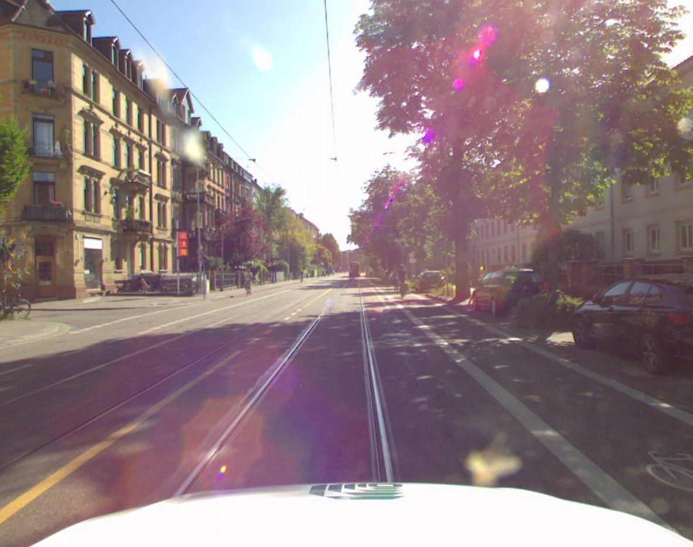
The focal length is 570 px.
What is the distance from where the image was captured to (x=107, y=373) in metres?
8.70

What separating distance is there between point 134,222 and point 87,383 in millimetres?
35876

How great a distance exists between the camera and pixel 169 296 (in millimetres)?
36588

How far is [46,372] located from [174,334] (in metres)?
5.33

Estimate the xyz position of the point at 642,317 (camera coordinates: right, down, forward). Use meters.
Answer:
(4.51, 0.67, 8.68)

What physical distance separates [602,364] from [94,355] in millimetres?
8972

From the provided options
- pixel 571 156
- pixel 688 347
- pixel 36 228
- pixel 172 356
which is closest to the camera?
pixel 688 347

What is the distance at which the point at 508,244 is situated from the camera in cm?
5700

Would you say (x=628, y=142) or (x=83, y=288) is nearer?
(x=628, y=142)

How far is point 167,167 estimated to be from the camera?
167ft

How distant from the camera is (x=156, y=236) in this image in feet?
155

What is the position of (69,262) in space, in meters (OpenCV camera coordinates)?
(-16.34, -0.67, 33.58)

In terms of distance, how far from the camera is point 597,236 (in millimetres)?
35811

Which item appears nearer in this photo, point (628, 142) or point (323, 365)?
point (323, 365)

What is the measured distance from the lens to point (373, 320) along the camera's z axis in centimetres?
1702

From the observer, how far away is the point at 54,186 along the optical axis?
3316 cm

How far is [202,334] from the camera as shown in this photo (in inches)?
540

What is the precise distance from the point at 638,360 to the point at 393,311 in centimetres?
1106

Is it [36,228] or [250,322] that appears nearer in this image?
[250,322]

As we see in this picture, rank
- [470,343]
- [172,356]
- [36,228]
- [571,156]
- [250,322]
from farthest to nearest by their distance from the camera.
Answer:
1. [36,228]
2. [250,322]
3. [571,156]
4. [470,343]
5. [172,356]

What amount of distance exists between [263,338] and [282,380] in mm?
4728

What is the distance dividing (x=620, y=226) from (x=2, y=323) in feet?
101

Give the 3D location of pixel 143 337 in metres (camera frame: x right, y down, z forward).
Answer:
(-4.79, 1.50, 13.46)
